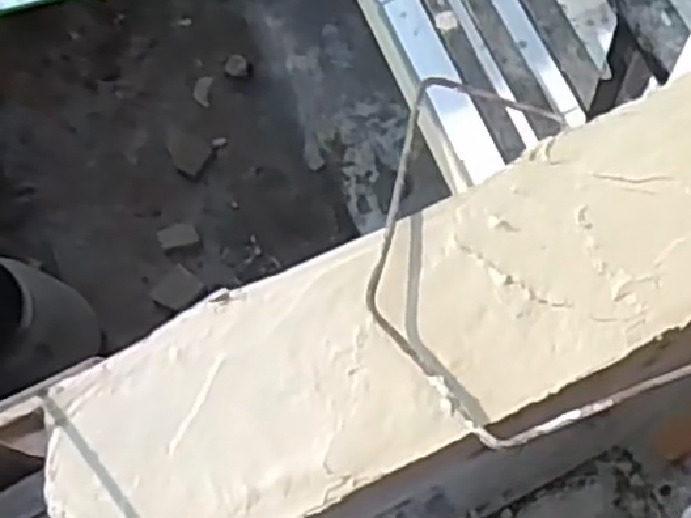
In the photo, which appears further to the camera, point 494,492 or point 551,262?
point 494,492

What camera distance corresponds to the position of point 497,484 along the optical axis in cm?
141.5

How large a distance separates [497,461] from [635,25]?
2.569 ft

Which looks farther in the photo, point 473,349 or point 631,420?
point 631,420

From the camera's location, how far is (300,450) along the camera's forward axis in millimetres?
435

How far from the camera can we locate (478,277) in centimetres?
45.4

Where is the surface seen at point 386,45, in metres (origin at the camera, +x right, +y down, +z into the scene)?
(0.089, -0.463, 1.961)

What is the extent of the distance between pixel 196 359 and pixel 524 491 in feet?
3.495

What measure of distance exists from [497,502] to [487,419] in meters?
1.033

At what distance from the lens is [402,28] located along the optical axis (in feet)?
6.055

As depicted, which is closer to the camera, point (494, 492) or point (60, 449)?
point (60, 449)

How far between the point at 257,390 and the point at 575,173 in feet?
0.637

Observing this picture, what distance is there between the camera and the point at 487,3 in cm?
134.2

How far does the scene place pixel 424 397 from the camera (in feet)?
1.435

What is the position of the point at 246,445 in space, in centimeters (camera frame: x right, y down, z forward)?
(-4.6, 8.8, 44.1)

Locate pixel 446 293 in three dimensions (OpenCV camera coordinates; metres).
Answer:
(0.050, 0.017, 0.454)

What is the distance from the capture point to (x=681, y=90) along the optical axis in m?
0.476

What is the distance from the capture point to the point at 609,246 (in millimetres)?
454

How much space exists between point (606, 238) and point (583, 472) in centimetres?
105.6

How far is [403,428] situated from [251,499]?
0.077 metres

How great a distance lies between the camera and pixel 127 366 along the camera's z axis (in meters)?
0.457
